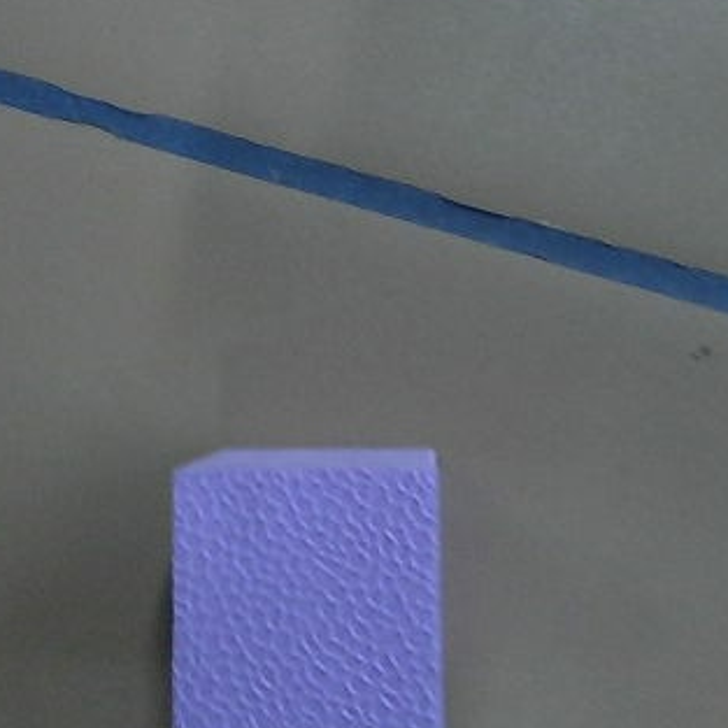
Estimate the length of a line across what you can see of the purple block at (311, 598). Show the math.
Actual size: about 5.9 cm
Edges: (175, 598), (438, 598)
Size in the image = 438 - 175 = 263 px
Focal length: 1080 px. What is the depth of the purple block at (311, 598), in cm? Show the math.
Distance from the camera = focal length * actual size / size in the image = 1080 * 5.9 / 263 = 24.2 cm
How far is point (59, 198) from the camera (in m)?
0.309
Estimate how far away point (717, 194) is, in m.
0.302
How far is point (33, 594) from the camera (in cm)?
30.1
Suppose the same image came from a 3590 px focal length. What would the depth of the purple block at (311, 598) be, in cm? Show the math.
Distance from the camera = focal length * actual size / size in the image = 3590 * 5.9 / 263 = 80.5 cm
